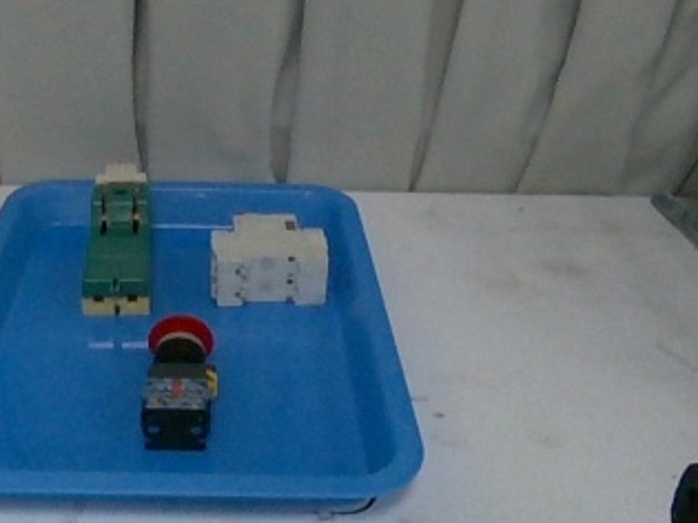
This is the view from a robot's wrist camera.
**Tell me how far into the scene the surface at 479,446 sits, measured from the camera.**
49.7cm.

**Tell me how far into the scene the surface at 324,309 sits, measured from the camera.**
60.0cm.

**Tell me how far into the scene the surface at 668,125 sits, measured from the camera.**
75.2cm.

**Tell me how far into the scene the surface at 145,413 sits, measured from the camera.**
44.7cm.

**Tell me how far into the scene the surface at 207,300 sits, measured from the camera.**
59.5cm.

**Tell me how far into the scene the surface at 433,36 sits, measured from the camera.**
68.4cm.

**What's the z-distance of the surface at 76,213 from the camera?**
66.8cm.

